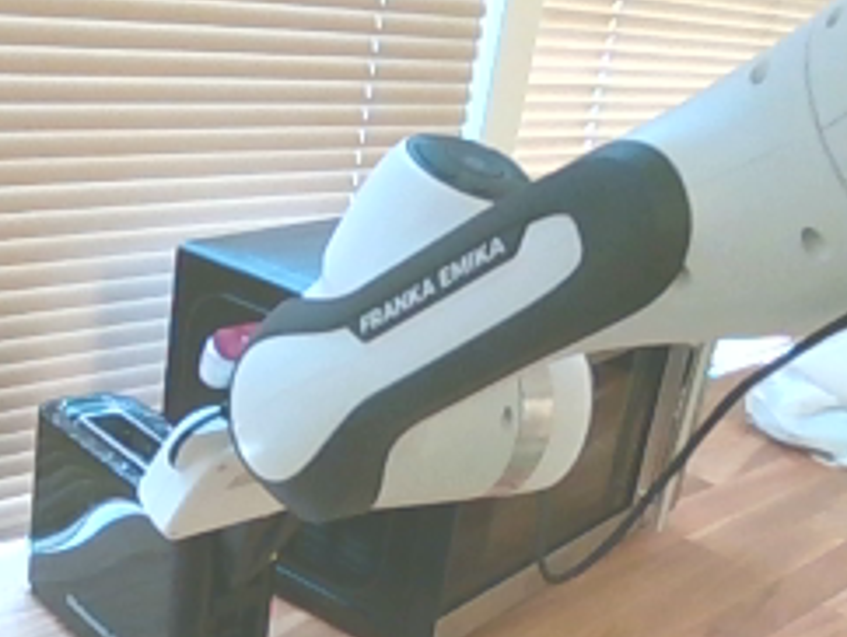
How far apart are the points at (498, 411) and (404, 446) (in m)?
0.060
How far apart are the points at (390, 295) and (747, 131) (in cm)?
15.4
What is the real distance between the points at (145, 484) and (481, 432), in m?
0.226
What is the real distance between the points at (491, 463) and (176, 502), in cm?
19.6
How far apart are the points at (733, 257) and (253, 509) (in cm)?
38.9
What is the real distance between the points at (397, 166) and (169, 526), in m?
0.233
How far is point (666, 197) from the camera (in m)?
0.478
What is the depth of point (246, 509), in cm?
79.7
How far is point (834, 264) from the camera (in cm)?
46.8
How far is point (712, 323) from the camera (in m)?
0.500
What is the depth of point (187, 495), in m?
0.748
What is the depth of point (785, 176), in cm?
46.1
